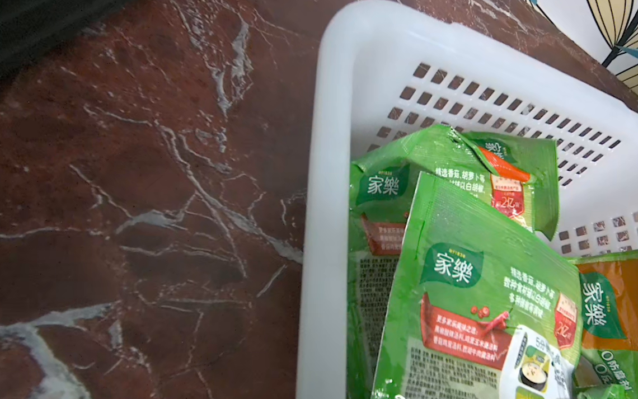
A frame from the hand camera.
the point at (12, 126) further than 10 in from cam
A. No B. Yes
A
At what distance from the camera does the point at (231, 379) appear?
A. 4.5 in B. 12.7 in C. 7.6 in D. 21.2 in
C
How far away does the point at (374, 362) sit from the point where this was shot?
A. 6.3 in B. 3.2 in
A
Along the viewing direction, how far away is the point at (397, 323)?
A. 2.7 in B. 5.7 in
B
Distance of the point at (339, 284) from the lens?
A. 4.4 in B. 1.2 in C. 0.6 in D. 2.3 in
A
the depth at the point at (554, 25)?
A. 7.6 in B. 16.1 in
B
